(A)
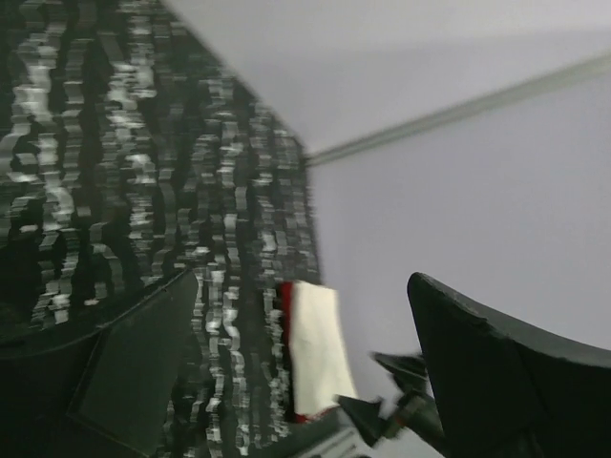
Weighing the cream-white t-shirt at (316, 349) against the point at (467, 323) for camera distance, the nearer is the point at (467, 323).
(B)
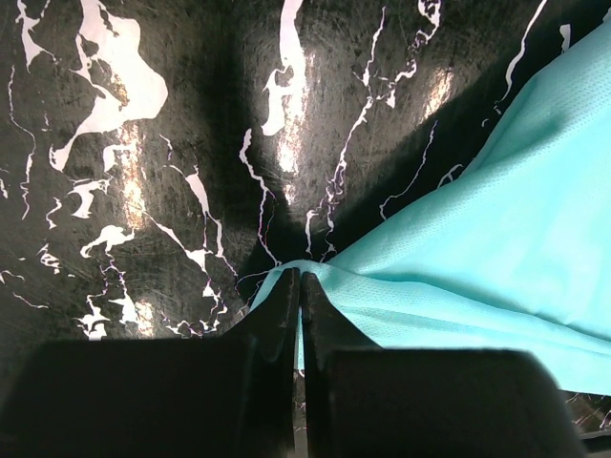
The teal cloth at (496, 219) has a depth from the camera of 17.9 cm.
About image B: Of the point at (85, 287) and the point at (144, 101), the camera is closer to the point at (144, 101).
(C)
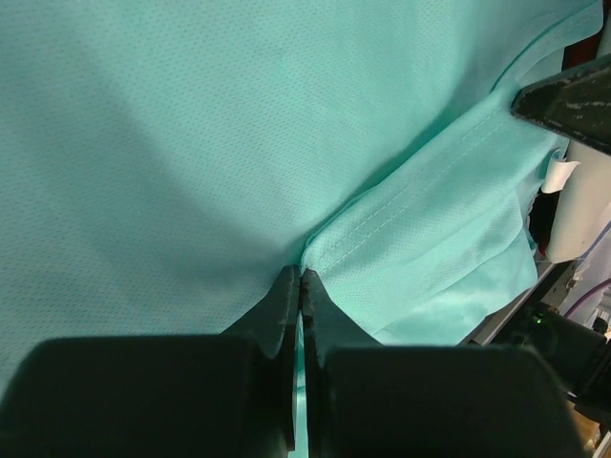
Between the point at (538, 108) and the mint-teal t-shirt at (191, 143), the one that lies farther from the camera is the point at (538, 108).
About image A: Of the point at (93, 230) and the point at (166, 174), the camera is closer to the point at (93, 230).
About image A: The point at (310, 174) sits 108.7 cm from the camera.
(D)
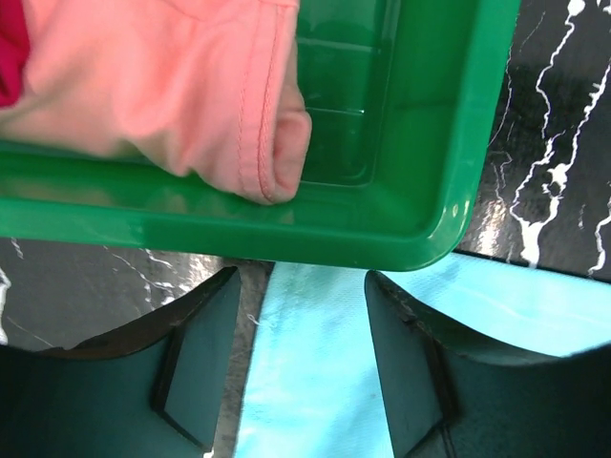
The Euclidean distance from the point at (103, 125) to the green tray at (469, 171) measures 11.7 cm.
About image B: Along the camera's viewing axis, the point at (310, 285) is 12.4 cm out.
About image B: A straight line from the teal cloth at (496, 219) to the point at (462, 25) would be 9.0 cm long.
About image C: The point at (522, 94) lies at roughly 15.9 cm from the camera.
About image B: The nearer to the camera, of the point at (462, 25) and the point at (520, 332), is the point at (462, 25).
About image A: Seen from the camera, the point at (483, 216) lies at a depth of 87.6 cm.
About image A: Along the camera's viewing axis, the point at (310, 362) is 68.1 cm out.
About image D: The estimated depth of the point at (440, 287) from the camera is 18.1 cm.
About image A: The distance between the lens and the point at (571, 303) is 75.8 cm.
